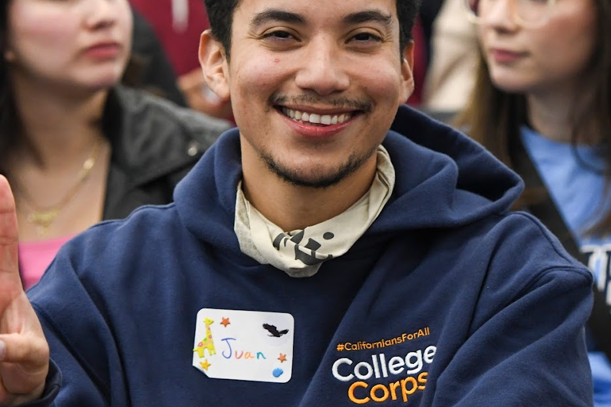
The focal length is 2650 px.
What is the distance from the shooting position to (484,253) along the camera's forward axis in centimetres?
466

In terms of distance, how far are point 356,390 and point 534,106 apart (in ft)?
10.4

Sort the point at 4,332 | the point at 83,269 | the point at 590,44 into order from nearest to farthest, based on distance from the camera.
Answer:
the point at 4,332, the point at 83,269, the point at 590,44

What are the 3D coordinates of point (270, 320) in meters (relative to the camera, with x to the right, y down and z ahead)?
(-0.06, 0.21, 4.80)

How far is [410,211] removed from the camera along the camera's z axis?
480 centimetres

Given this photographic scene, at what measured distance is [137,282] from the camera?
4.91 meters

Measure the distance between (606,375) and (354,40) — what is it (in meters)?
2.15

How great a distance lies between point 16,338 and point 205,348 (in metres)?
0.83

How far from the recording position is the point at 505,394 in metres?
4.27

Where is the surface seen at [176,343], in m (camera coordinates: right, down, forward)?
(-0.23, 0.25, 4.79)

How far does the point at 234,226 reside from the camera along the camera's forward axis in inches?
193

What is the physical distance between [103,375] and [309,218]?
51cm

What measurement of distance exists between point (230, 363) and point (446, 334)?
0.43m

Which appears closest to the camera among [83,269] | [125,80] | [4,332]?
[4,332]

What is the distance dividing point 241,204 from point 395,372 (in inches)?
21.0

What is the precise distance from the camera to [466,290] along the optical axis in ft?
15.1

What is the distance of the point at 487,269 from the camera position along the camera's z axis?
15.3ft

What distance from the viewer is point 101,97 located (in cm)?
855

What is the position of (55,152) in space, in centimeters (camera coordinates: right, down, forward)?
(-79, -16, 840)

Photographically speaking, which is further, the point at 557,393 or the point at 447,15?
the point at 447,15

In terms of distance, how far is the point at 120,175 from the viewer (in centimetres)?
807

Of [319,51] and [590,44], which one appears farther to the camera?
[590,44]

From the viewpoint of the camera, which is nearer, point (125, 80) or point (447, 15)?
point (125, 80)
